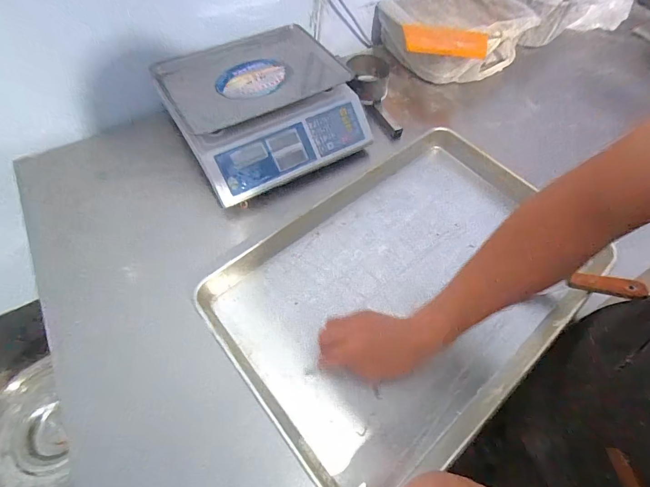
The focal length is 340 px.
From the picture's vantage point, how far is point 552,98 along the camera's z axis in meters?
0.870

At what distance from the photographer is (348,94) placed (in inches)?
26.73

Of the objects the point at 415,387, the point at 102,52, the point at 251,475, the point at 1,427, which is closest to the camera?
the point at 251,475

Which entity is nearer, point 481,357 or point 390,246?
point 481,357

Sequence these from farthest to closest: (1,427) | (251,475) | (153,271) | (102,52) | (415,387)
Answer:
(1,427) > (102,52) > (153,271) > (415,387) > (251,475)

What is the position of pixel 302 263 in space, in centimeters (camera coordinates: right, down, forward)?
(-3.9, 3.5, 59.1)

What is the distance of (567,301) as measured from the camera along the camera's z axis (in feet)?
1.799

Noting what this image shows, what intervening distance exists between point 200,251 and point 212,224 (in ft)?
0.192

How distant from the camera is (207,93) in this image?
64.5 cm

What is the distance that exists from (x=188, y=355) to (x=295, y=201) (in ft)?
1.069

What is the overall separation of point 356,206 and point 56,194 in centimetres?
54.8

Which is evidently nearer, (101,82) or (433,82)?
(101,82)

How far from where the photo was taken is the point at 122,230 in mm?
617

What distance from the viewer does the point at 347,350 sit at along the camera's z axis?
1.455 ft

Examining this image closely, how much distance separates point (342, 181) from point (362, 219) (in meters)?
0.098

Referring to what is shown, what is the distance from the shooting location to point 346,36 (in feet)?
3.111

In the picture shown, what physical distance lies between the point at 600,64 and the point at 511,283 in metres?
0.983

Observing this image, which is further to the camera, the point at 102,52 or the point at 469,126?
the point at 469,126

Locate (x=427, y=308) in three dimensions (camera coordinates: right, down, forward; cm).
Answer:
(12.8, 8.1, 42.5)

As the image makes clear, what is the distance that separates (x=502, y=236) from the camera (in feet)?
1.323

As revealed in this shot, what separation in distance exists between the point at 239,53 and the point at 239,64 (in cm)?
4.0

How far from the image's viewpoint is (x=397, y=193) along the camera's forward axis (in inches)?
26.58

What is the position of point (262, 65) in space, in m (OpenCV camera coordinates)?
(-0.129, -0.366, 0.706)
